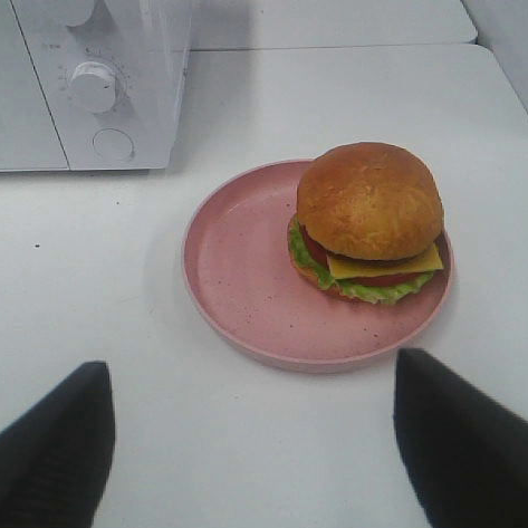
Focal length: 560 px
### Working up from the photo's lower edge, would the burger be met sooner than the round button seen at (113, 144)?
Yes.

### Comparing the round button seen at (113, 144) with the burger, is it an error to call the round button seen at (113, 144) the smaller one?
No.

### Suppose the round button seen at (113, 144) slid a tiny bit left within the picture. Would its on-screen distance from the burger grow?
Yes.

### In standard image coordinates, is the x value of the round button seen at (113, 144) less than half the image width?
Yes.

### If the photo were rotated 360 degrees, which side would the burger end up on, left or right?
Right.

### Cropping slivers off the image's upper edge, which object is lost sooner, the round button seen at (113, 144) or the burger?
The round button.

